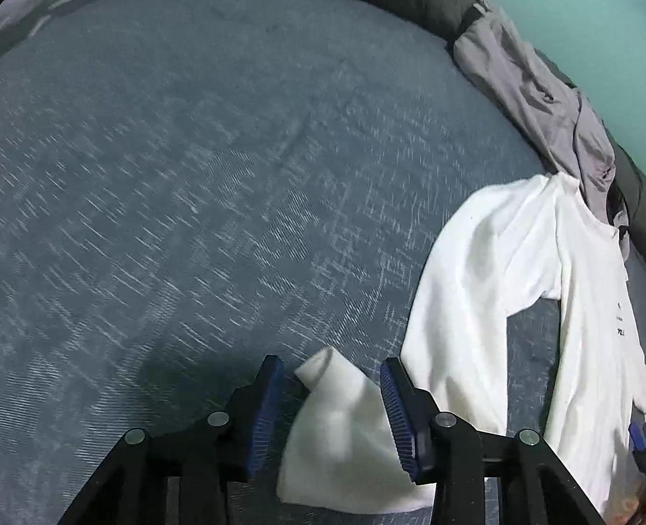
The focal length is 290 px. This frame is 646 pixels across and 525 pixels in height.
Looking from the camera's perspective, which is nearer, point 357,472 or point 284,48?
point 357,472

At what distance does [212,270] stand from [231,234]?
0.95 inches

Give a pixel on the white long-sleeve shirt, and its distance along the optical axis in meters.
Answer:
[518,257], 0.235 meters

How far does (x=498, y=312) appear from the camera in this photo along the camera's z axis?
18.4 cm

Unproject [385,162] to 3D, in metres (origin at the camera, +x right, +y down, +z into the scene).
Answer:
(0.051, -0.084, 0.229)

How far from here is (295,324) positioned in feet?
0.487

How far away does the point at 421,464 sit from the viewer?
60mm

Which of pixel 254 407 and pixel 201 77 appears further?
pixel 201 77

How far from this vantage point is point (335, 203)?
0.629 feet

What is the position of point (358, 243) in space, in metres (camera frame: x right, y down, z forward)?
(0.022, -0.012, 0.184)

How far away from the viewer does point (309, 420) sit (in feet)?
0.419

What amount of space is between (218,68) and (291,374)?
0.269 m

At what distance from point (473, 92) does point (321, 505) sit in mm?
616

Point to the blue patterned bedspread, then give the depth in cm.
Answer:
[164,177], 15.8 cm

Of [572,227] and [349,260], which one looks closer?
[349,260]

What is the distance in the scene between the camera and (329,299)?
16.1 cm

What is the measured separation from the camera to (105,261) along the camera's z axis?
0.412 feet

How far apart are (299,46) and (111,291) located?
1.092ft

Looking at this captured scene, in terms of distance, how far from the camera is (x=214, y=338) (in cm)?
13.2
